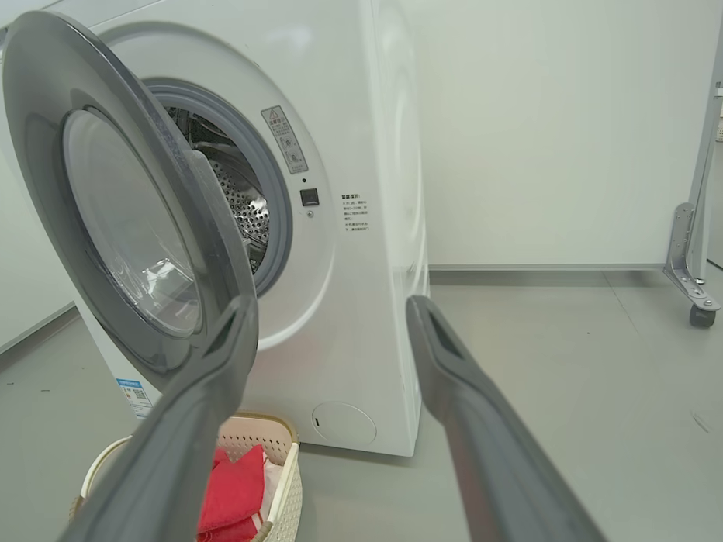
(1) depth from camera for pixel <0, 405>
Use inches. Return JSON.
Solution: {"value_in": 34.3}
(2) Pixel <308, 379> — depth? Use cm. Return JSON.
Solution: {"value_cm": 56.7}
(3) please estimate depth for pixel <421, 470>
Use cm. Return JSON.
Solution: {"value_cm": 60.5}
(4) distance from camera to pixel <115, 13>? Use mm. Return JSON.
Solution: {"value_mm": 382}
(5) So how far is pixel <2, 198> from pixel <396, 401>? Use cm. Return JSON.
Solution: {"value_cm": 126.3}
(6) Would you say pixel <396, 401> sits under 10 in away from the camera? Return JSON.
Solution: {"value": false}
